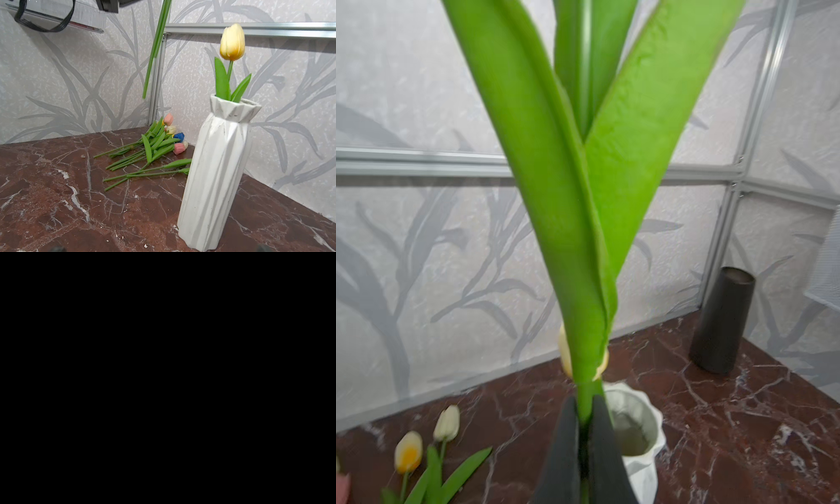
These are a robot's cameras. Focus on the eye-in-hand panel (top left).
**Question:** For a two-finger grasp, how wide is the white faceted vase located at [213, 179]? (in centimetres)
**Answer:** 7.8 cm

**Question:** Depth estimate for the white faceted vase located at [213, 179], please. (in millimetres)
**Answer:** 285 mm

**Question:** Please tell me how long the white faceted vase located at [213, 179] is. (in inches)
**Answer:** 9.4 in

